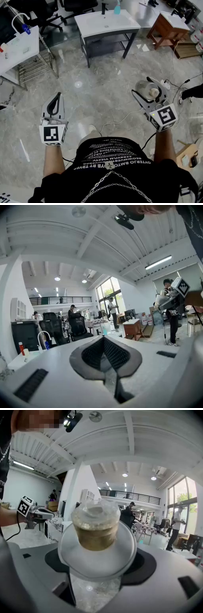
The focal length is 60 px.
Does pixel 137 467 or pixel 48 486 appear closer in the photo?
pixel 48 486

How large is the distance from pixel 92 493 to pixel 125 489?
5329 mm

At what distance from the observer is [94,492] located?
426.4 centimetres

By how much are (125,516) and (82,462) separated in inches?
88.76

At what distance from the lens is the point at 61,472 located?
2.29 metres

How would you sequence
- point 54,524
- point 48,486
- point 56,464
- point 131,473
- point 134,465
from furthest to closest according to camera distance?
point 131,473
point 134,465
point 48,486
point 56,464
point 54,524

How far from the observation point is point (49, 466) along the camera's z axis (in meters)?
2.04

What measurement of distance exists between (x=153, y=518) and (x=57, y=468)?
8422 millimetres

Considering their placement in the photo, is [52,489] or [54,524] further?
[52,489]

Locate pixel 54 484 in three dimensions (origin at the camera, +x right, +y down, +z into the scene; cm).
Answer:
(-370.6, -212.3, 374.0)

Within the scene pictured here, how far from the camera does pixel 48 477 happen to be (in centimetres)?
290.8

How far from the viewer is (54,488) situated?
3797 millimetres

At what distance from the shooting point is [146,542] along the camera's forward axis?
231.5 centimetres

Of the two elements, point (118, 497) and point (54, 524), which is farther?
point (118, 497)

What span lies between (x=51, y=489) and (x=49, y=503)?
2.53 metres

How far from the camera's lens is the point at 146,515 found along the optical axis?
6142 millimetres

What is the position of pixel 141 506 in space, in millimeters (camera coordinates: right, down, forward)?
(4413, -574, 5900)

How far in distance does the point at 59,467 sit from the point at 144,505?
764.8 cm

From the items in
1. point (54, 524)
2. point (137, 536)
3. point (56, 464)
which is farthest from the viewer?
point (137, 536)

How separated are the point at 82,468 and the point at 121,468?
6.15 metres

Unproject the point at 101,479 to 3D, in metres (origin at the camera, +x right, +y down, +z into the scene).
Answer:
(-0.003, -4.250, 7.405)

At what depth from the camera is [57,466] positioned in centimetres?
214.7

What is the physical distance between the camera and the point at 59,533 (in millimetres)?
1511
